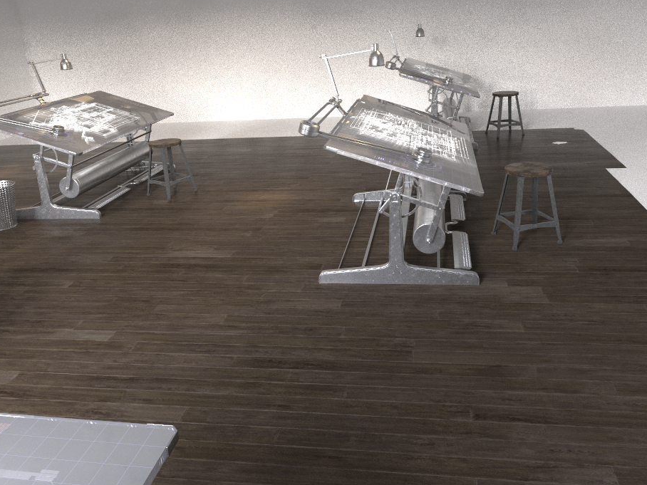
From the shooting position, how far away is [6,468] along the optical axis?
1317 mm

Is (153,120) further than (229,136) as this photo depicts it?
No

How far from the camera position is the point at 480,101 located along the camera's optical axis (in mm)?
9521

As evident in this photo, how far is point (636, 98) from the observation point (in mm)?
9145

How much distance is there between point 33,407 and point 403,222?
2.66 metres

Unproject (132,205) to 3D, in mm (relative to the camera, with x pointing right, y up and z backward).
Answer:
(-1787, 348, -5906)

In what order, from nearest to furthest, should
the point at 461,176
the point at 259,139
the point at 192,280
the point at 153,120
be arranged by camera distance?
the point at 461,176 < the point at 192,280 < the point at 153,120 < the point at 259,139

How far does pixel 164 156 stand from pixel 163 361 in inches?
125

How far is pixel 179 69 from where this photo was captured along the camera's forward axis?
1013cm

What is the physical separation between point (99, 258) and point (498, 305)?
2852 millimetres

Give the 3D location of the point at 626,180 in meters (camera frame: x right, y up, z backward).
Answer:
(2.72, 0.56, -5.65)

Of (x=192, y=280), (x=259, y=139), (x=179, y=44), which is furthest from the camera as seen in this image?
(x=179, y=44)

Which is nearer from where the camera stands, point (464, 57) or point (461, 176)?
point (461, 176)

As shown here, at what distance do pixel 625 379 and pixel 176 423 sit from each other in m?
1.96

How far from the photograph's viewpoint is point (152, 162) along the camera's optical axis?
718 cm

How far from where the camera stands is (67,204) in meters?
6.10

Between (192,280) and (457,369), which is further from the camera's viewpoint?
(192,280)

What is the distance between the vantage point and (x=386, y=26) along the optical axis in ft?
30.7

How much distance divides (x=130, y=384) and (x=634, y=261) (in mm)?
3070

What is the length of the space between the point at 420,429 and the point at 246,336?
117 cm

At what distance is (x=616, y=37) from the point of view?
890 cm

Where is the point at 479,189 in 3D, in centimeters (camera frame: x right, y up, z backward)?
(87, 30, -349)

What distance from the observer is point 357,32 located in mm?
9464
